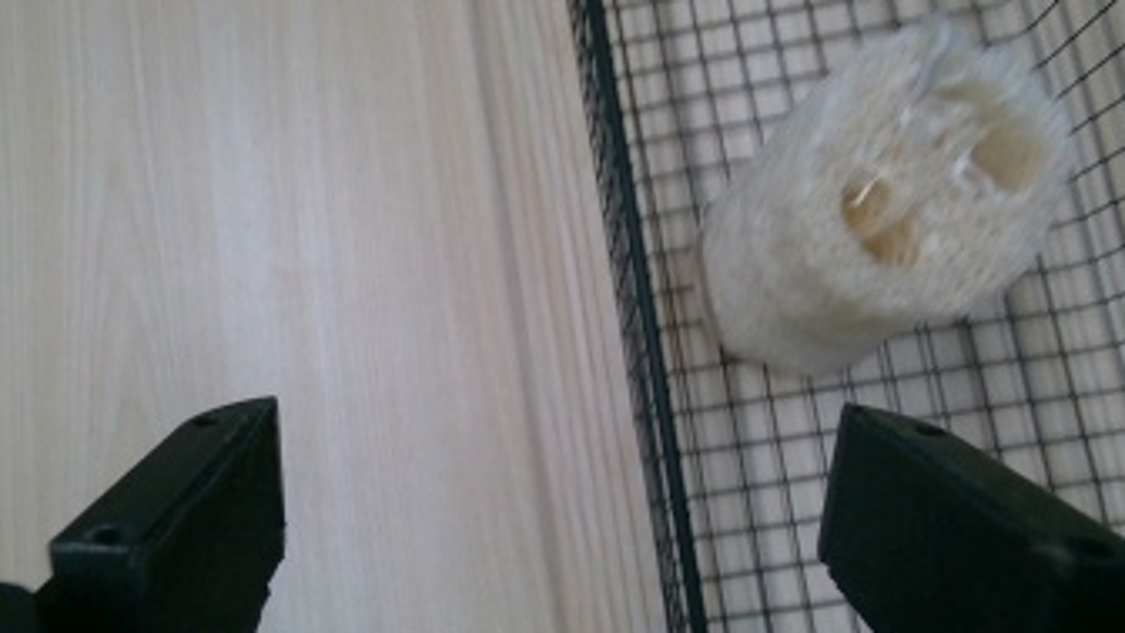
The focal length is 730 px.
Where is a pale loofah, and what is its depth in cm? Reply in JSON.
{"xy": [878, 226], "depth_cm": 15.9}
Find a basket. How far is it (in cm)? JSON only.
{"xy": [1053, 376], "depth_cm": 22.5}
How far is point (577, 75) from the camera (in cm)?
25.4
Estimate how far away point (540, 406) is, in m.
0.241
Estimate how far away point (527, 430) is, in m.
0.240
